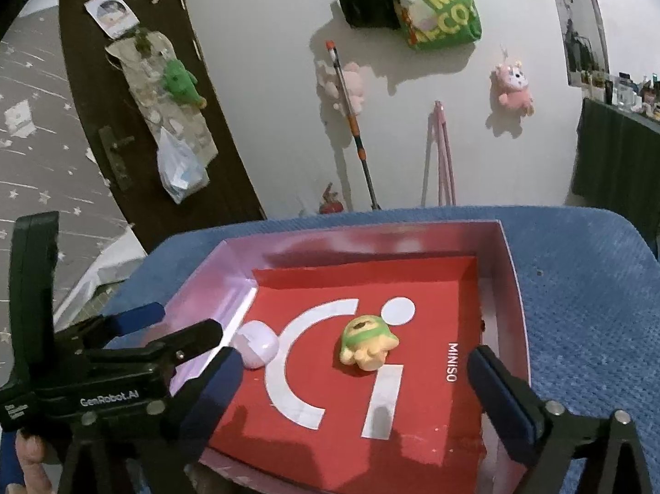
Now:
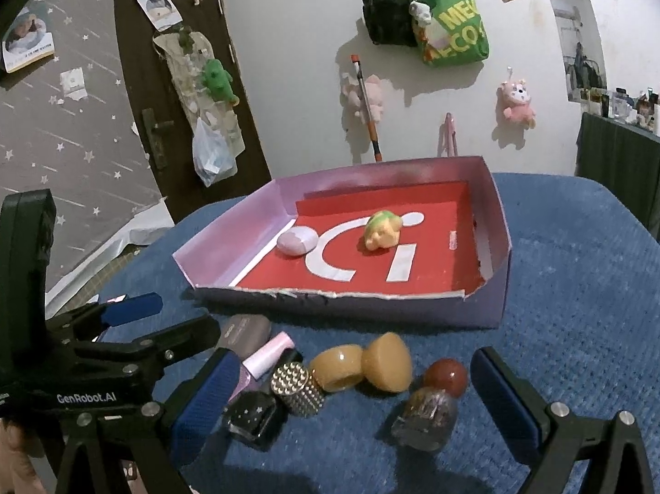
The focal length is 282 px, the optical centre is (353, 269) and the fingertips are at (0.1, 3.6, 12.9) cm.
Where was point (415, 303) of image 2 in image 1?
out of view
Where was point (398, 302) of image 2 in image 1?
out of view
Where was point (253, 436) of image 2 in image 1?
out of view
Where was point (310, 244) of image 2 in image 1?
[269, 353]
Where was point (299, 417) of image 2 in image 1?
out of view
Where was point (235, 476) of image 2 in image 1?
out of view
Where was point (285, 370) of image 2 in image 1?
out of view
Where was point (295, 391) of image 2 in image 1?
out of view
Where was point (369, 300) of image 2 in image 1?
out of view
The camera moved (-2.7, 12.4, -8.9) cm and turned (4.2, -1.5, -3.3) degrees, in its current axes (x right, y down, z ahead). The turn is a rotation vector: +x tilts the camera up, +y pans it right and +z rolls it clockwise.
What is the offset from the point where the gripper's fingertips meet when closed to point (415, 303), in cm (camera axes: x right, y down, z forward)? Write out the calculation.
Same point in image 1: out of view, so can't triangulate
Estimated depth ≈ 18.1 cm
Right of the camera = (x − centre x) × depth ÷ focal length = (415 − 353) × 18.1 ÷ 282 = 4.0 cm
Down from the camera = (y − centre y) × depth ÷ focal length = (303 − 269) × 18.1 ÷ 282 = 2.2 cm
Offset = (right, down, depth) − fingertips = (4.0, 2.2, 18.1) − (0.1, 3.6, 12.9) = (3.9, -1.4, 5.2) cm
If I closed now, would that point be between the fingertips? no
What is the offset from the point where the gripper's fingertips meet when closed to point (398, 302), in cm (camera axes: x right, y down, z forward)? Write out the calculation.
Same point in image 1: out of view, so can't triangulate
Estimated depth ≈ 18.5 cm
Right of the camera = (x − centre x) × depth ÷ focal length = (398 − 353) × 18.5 ÷ 282 = 3.0 cm
Down from the camera = (y − centre y) × depth ÷ focal length = (302 − 269) × 18.5 ÷ 282 = 2.2 cm
Offset = (right, down, depth) − fingertips = (3.0, 2.2, 18.5) − (0.1, 3.6, 12.9) = (2.9, -1.4, 5.6) cm
If I closed now, would that point be between the fingertips? no
